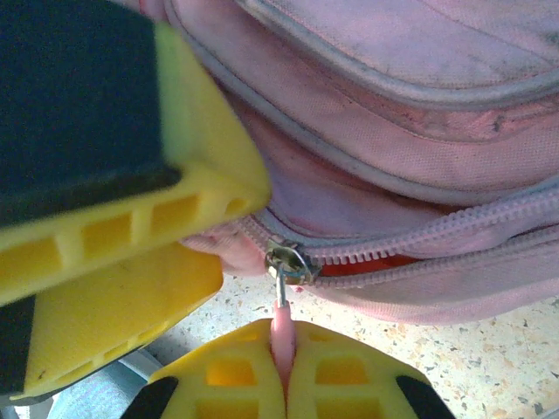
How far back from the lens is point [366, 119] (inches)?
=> 3.4 inches
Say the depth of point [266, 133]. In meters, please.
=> 0.096 meters
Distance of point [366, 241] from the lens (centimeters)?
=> 8.0 centimeters
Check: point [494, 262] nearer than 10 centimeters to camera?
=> yes
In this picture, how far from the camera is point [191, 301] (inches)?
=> 4.5 inches
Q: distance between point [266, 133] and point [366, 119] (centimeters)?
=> 2.8 centimeters
